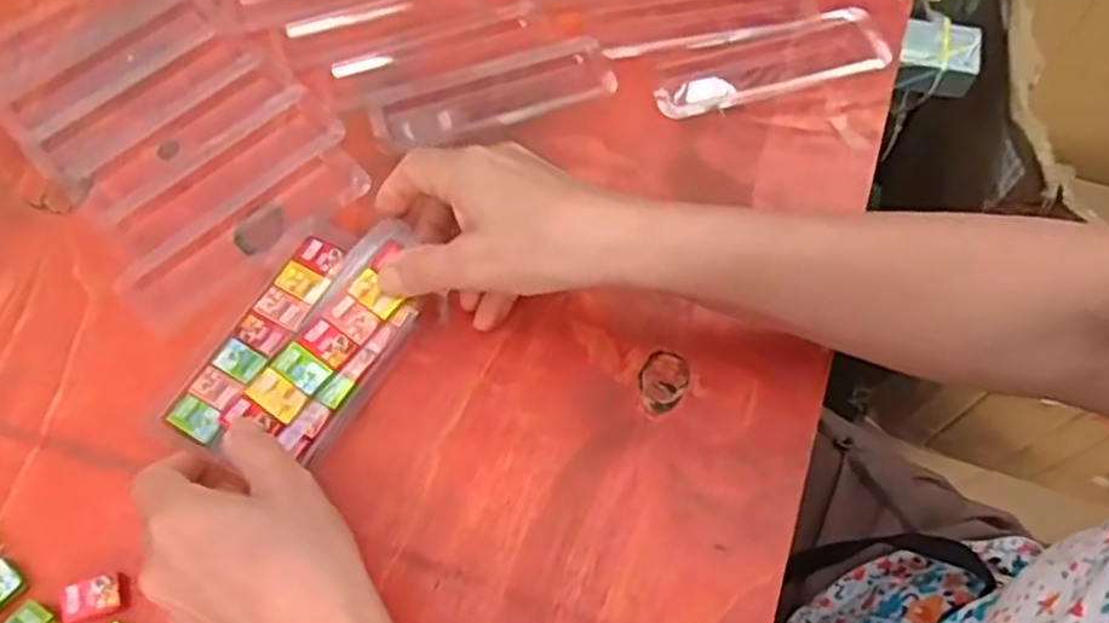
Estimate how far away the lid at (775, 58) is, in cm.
44.6
